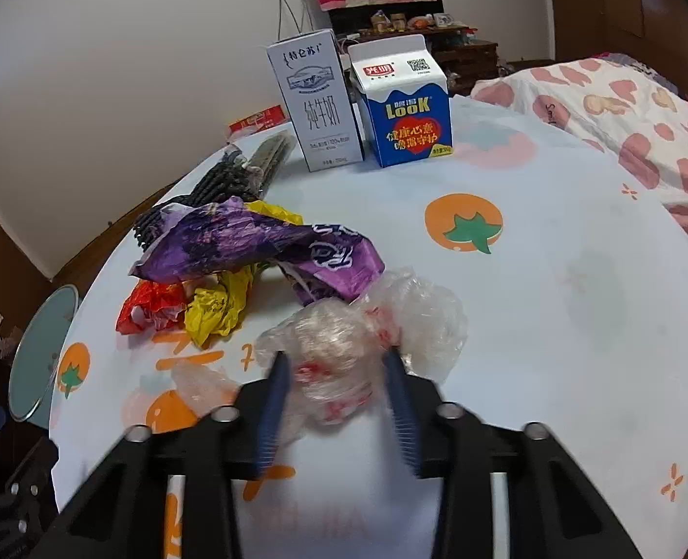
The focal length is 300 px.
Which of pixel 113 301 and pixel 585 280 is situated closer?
pixel 585 280

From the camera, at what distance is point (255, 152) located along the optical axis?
317 millimetres

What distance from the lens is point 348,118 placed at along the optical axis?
23.9 centimetres

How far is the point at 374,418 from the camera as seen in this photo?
12.9 cm

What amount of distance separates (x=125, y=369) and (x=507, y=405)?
0.813ft

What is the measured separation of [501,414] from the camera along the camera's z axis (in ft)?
0.373

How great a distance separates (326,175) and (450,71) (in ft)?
6.755

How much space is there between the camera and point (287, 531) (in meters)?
0.100

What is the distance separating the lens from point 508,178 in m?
0.206

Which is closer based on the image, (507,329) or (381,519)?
(381,519)

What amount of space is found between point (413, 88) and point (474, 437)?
23.9 centimetres

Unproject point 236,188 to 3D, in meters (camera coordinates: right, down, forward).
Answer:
(-0.073, -0.063, 0.192)

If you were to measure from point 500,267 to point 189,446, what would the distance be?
0.175 meters

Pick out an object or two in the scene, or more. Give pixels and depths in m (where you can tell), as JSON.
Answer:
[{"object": "yellow wrapper", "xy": [216, 308], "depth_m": 0.168}, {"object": "red wrapper", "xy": [153, 304], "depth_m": 0.178}, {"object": "heart-print cover", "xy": [630, 109]}, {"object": "tomato-print tablecloth", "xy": [557, 304], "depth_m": 0.137}, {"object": "purple wrapper", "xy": [250, 245], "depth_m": 0.150}, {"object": "black foam net", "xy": [221, 182]}]

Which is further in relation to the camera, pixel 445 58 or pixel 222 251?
pixel 445 58

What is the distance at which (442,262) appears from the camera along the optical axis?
0.578 feet

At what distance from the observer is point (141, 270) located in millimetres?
151

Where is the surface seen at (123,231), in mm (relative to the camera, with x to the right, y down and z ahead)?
(-1578, -350, 1718)
